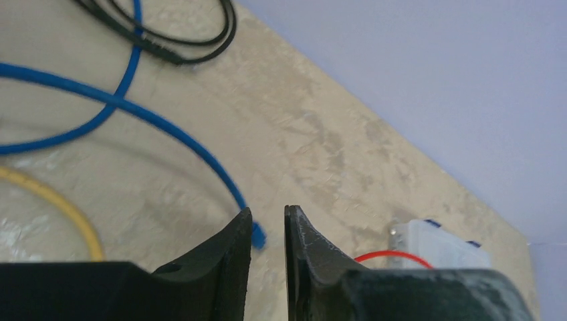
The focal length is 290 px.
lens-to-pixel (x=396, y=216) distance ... 39.2 centimeters
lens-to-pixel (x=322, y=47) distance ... 34.5 centimeters
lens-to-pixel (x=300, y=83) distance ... 34.1 centimeters
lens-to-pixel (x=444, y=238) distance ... 36.5 centimeters
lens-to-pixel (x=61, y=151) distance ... 18.4 centimeters
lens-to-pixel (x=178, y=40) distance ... 24.7 centimeters
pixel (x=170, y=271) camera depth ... 6.6 centimeters
